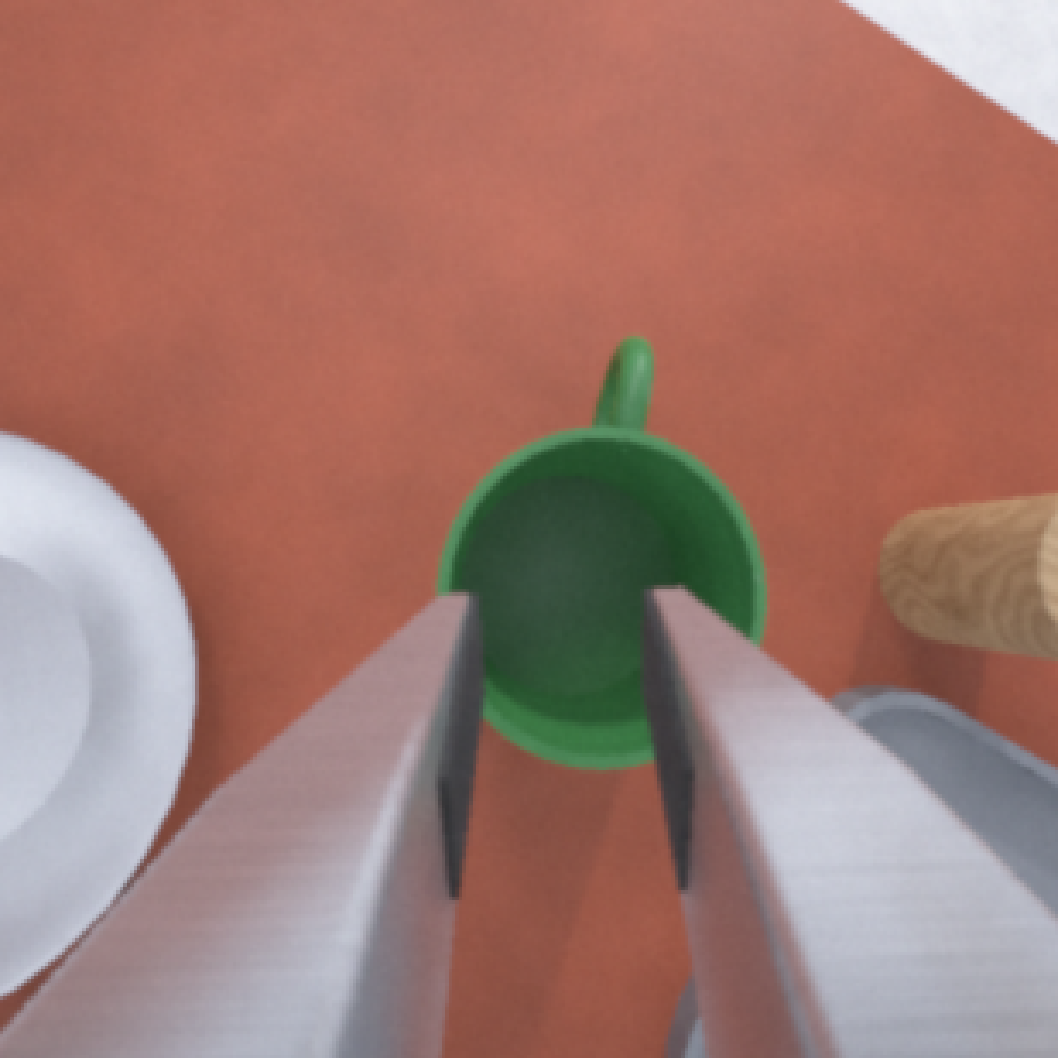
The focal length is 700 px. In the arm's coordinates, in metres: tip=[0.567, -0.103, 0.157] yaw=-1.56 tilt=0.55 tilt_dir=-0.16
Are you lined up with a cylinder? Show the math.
Cylinder: pixel (1049, 580)
Spot straight below the gripper: (520, 596)
Offset right in the picture ≈ 0.139 m
Offset up in the picture ≈ 0.002 m
Picture right, in the arm's axes = (cos(yaw), sin(yaw)) = (cos(-1.56), sin(-1.56)) = (0.011, -1.000)
Picture up, in the arm's axes = (-sin(yaw), cos(yaw)) = (1.000, 0.011)
Move = offset right × picture right + offset up × picture up = 0.139 × (0.011, -1.000) + 0.002 × (1.000, 0.011) = (0.004, -0.139) m
Goal = tip + move = (0.567, -0.103) + (0.004, -0.139) = (0.571, -0.242) m
Distance to move = √(0.004² + (-0.139)²) = 0.139 m
Lined up (within 0.02 m)? 0.139 ≥ 0.02, so no
